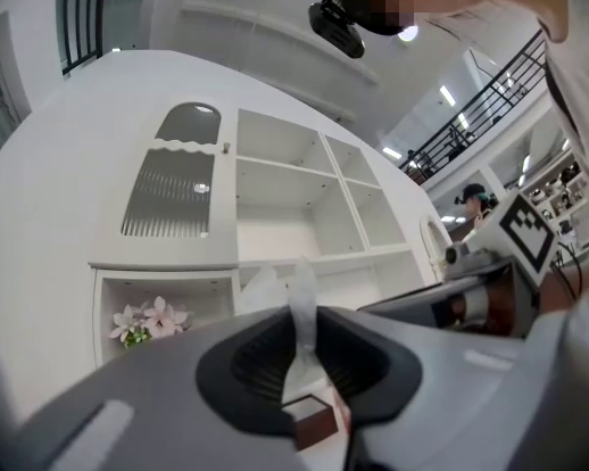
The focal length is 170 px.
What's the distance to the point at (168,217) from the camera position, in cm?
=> approximately 31 cm
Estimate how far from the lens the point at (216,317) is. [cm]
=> approximately 45 cm
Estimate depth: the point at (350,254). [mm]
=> approximately 490 mm
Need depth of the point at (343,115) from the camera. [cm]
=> approximately 431 cm
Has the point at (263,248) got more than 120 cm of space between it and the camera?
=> no
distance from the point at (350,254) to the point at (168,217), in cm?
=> approximately 47 cm
